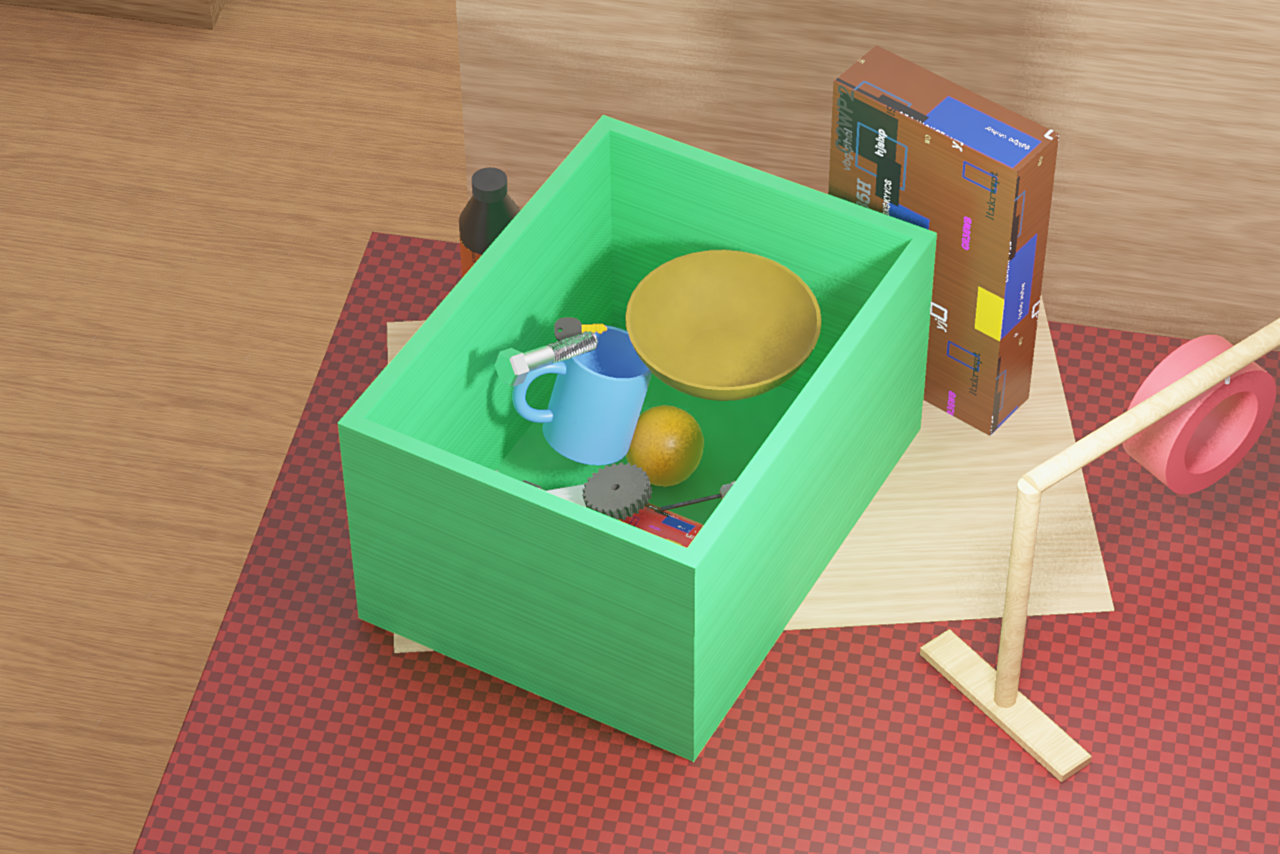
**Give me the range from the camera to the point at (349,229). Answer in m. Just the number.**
3.91

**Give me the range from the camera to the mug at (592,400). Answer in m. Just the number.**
2.50

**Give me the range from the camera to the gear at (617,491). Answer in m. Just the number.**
2.48

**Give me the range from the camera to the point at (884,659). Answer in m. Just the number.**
2.47

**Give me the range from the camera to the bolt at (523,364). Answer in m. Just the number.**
2.45

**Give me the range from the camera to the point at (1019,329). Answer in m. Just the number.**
2.58

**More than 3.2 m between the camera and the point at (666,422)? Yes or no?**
no

